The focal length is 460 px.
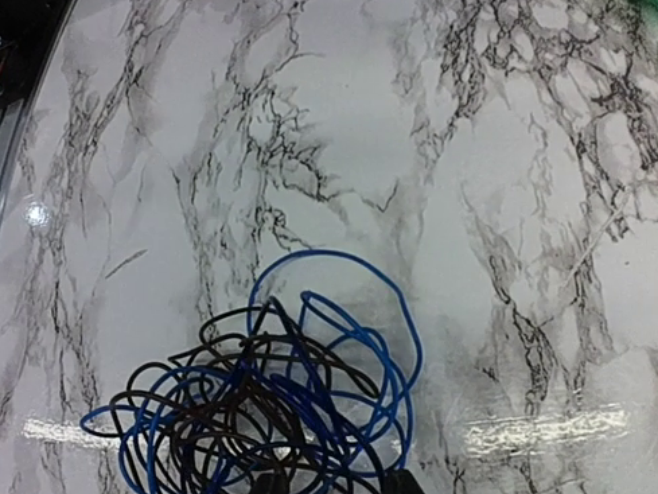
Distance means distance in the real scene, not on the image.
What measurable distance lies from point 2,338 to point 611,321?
12.71 inches

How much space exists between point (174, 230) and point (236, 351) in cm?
7.2

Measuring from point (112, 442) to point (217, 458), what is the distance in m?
0.065

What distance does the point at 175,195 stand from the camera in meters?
0.232

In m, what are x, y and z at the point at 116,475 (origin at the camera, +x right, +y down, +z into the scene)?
(-0.102, 0.108, 0.187)

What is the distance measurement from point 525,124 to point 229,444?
0.631 ft

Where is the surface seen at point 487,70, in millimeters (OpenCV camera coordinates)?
(81, -90, 216)

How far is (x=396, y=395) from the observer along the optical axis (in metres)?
0.171

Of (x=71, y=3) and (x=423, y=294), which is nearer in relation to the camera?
(x=423, y=294)

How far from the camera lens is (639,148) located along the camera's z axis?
18.4cm

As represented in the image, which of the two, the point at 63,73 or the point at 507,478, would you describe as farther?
the point at 63,73

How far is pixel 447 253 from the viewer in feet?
0.621

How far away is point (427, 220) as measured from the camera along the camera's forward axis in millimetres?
196

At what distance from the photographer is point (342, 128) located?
0.729 ft

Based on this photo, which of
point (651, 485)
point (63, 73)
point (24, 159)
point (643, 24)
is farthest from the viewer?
point (63, 73)

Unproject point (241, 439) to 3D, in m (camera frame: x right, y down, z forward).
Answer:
(-0.033, 0.073, 0.165)

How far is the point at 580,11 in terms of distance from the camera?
0.715ft

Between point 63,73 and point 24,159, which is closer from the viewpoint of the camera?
point 24,159

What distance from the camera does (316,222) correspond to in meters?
0.208

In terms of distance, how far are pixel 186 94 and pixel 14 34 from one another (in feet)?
0.762

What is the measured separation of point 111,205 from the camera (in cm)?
24.2

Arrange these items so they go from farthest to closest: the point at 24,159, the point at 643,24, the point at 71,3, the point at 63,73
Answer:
1. the point at 71,3
2. the point at 63,73
3. the point at 24,159
4. the point at 643,24

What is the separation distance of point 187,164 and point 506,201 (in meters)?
0.161
